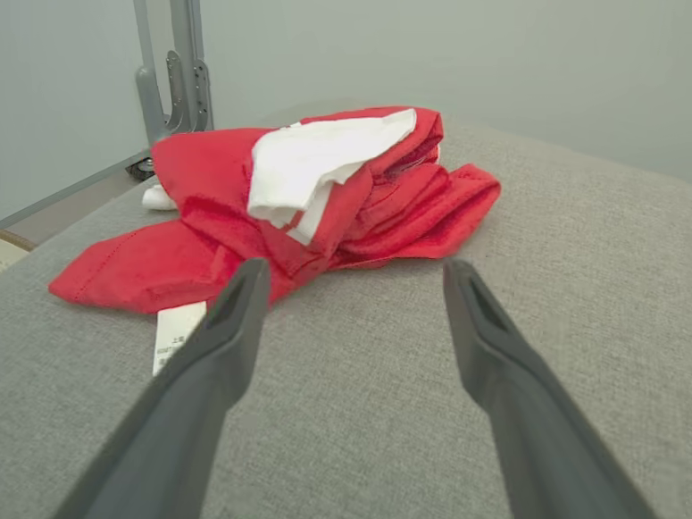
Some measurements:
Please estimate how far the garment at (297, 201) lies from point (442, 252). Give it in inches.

4.1 inches.

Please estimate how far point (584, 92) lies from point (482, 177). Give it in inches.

19.4 inches.

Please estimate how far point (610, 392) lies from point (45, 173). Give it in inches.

34.6 inches.

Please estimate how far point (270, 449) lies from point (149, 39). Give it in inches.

34.2 inches.

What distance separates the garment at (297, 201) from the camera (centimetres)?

18.0 centimetres.

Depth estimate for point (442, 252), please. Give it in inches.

9.9 inches.

